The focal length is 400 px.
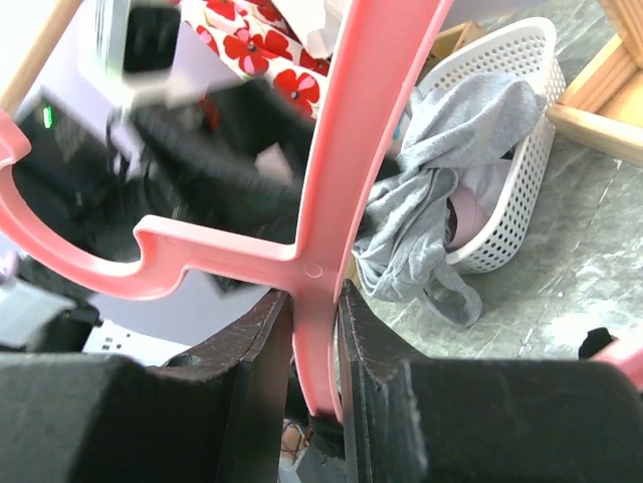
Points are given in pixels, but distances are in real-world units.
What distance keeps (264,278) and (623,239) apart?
399mm

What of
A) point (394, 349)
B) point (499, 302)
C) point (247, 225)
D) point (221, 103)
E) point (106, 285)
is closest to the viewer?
point (394, 349)

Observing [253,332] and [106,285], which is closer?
[253,332]

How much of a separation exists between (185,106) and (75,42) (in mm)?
588

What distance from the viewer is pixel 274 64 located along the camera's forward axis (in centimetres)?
44.4

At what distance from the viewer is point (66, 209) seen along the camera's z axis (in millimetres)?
237

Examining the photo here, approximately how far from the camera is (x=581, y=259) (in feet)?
1.321

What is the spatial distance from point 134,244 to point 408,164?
0.848ft

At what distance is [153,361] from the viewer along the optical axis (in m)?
0.550

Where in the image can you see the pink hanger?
(337, 192)

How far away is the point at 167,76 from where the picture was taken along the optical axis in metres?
0.229

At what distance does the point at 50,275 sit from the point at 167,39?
195 millimetres

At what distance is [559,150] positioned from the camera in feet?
1.579

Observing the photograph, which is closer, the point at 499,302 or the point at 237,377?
the point at 237,377

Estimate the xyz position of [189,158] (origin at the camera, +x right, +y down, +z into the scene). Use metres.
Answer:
(-0.064, -0.037, 0.181)

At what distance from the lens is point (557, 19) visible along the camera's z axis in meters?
0.595

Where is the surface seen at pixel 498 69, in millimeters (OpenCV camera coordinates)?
(251, -250, 577)

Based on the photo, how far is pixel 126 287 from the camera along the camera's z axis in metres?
0.145
